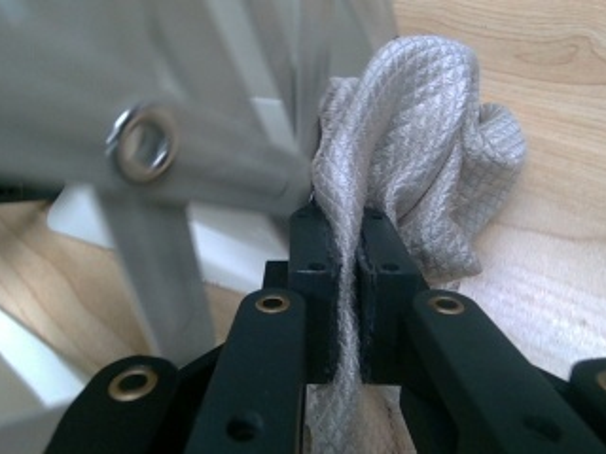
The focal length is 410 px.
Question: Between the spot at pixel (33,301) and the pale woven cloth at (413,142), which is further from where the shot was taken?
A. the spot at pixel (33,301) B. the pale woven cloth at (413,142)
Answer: A.

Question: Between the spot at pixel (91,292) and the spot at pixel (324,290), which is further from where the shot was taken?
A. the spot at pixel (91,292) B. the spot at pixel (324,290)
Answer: A.

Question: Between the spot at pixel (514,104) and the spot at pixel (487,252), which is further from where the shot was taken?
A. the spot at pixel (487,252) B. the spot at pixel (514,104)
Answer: B.

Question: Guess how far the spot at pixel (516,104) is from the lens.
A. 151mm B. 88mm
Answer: A.

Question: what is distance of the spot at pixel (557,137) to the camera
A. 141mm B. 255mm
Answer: A.

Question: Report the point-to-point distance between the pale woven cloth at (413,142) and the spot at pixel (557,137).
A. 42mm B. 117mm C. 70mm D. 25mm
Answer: C.

